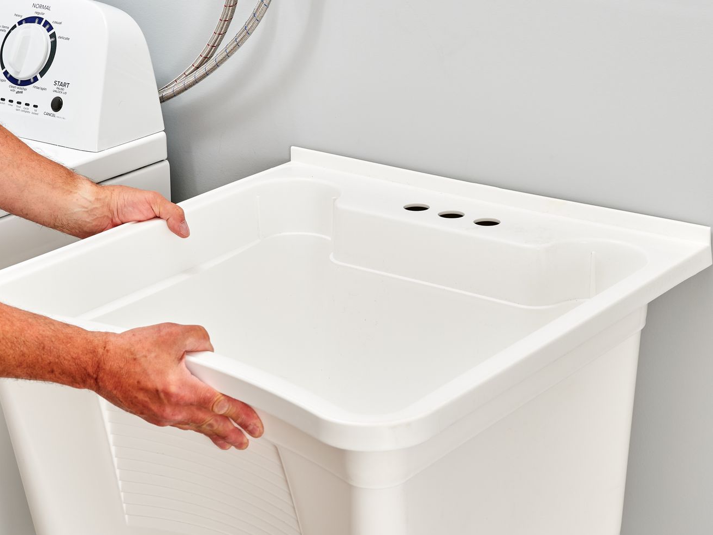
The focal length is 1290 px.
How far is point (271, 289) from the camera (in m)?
1.380
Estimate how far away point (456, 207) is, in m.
1.297
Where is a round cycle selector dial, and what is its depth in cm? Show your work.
Position in the image: (28, 51)
Opposite edges: (13, 83), (41, 17)
Span in the image = sqrt((41 - 13)^2 + (83 - 17)^2) = 72 px
Real span: about 8.0 cm
Depth = focal length * real span / span in the image = 1290 * 8.0 / 72 = 143.3 cm
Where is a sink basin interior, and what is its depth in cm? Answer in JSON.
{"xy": [334, 282], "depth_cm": 135.5}
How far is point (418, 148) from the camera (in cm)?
135.2
